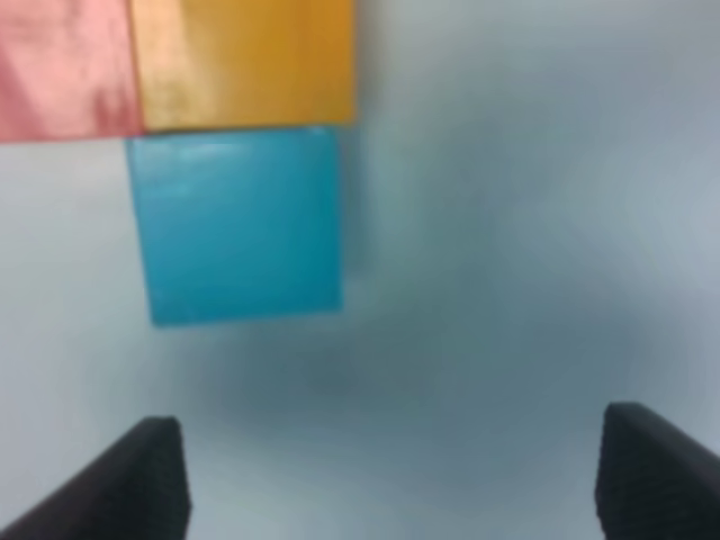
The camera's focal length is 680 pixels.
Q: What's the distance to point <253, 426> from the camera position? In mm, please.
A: Depth: 195 millimeters.
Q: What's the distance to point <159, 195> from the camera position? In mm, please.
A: Depth: 138 millimeters.
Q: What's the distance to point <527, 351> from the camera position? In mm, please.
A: Depth: 201 millimeters.
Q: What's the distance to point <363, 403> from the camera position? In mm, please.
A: Depth: 198 millimeters.
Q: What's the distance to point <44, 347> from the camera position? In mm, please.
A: Depth: 184 millimeters.
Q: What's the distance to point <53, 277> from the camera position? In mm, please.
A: Depth: 181 millimeters.
